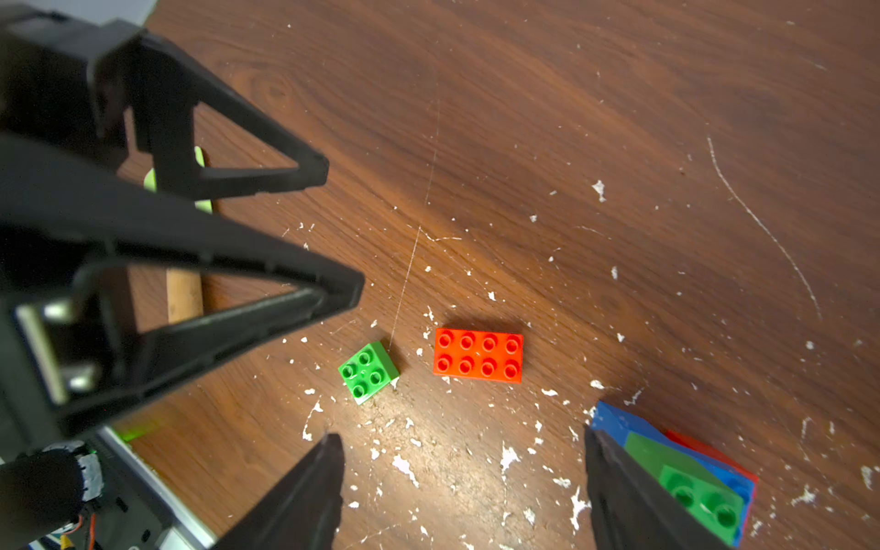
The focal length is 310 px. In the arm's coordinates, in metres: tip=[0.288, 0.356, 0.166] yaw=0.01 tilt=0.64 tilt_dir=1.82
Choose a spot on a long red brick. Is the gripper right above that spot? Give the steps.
Long red brick: at (478, 355)
Spot straight below the gripper: (486, 383)
Offset right in the picture ≈ -0.007 m
Offset up in the picture ≈ 0.017 m
Picture right, in the arm's axes = (cos(yaw), sin(yaw)) = (cos(0.01), sin(0.01)) = (1.000, 0.010)
Picture up, in the arm's axes = (-sin(yaw), cos(yaw)) = (-0.010, 1.000)
Move = offset right × picture right + offset up × picture up = -0.007 × (1.000, 0.010) + 0.017 × (-0.010, 1.000) = (-0.007, 0.017) m
New position = tip + move = (0.288, 0.356) + (-0.007, 0.017) = (0.281, 0.373) m
Length of the move = √((-0.007)² + 0.017²) = 0.018 m
Lined up (within 0.02 m)? 0.018 < 0.02, so yes
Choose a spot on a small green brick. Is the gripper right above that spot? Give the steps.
Small green brick: at (368, 372)
Spot straight below the gripper: (486, 383)
Offset right in the picture ≈ -0.089 m
Offset up in the picture ≈ 0.004 m
Picture right, in the arm's axes = (cos(yaw), sin(yaw)) = (cos(0.01), sin(0.01)) = (1.000, 0.010)
Picture up, in the arm's axes = (-sin(yaw), cos(yaw)) = (-0.010, 1.000)
Move = offset right × picture right + offset up × picture up = -0.089 × (1.000, 0.010) + 0.004 × (-0.010, 1.000) = (-0.089, 0.003) m
New position = tip + move = (0.288, 0.356) + (-0.089, 0.003) = (0.199, 0.359) m
Length of the move = √((-0.089)² + 0.003²) = 0.089 m
Lined up (within 0.02 m)? 0.089 ≥ 0.02, so no
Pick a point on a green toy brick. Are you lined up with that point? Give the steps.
Green toy brick: at (691, 481)
Spot straight below the gripper: (486, 383)
Offset right in the picture ≈ 0.089 m
Offset up in the picture ≈ -0.022 m
Picture right, in the arm's axes = (cos(yaw), sin(yaw)) = (cos(0.01), sin(0.01)) = (1.000, 0.010)
Picture up, in the arm's axes = (-sin(yaw), cos(yaw)) = (-0.010, 1.000)
Move = offset right × picture right + offset up × picture up = 0.089 × (1.000, 0.010) + (-0.022) × (-0.010, 1.000) = (0.089, -0.021) m
New position = tip + move = (0.288, 0.356) + (0.089, -0.021) = (0.377, 0.335) m
Length of the move = √(0.089² + (-0.021)²) = 0.091 m
Lined up (within 0.02 m)? 0.091 ≥ 0.02, so no
